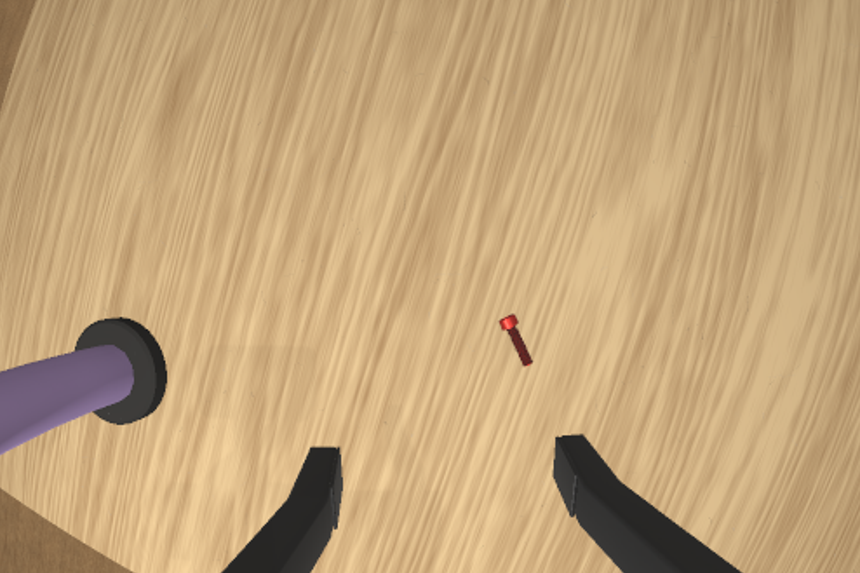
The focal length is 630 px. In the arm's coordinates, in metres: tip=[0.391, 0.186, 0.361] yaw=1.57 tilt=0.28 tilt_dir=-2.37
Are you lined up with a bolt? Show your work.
Bolt: at (516, 338)
Spot straight below the gripper: (501, 324)
Gap right in the picture ~ 0.009 m
Gap up in the picture ~ -0.011 m
Picture right, in the arm's axes = (cos(yaw), sin(yaw)) = (cos(1.57), sin(1.57)) = (0.001, 1.000)
Picture up, in the arm's axes = (-sin(yaw), cos(yaw)) = (-1.000, 0.001)
Move = gap right * picture right + gap up * picture up = 0.009 * (0.001, 1.000) + (-0.011) * (-1.000, 0.001) = (0.011, 0.009) m
Goal = tip + move = (0.391, 0.186) + (0.011, 0.009) = (0.402, 0.195) m
Length of the move = sqrt(0.011**2 + 0.009**2) = 0.014 m
Lined up (within 0.02 m)? 0.014 < 0.02, so yes
